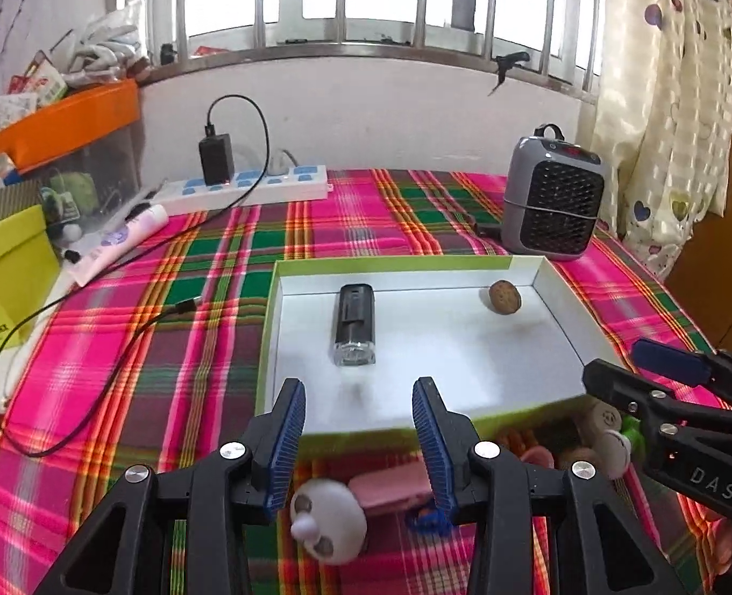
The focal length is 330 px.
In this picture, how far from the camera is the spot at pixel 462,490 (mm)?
65
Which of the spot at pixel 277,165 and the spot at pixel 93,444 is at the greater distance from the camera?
spot at pixel 277,165
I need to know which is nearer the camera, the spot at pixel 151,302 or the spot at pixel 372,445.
spot at pixel 372,445
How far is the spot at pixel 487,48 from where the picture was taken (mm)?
461
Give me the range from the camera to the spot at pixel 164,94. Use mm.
417
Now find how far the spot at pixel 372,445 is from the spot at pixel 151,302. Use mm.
233
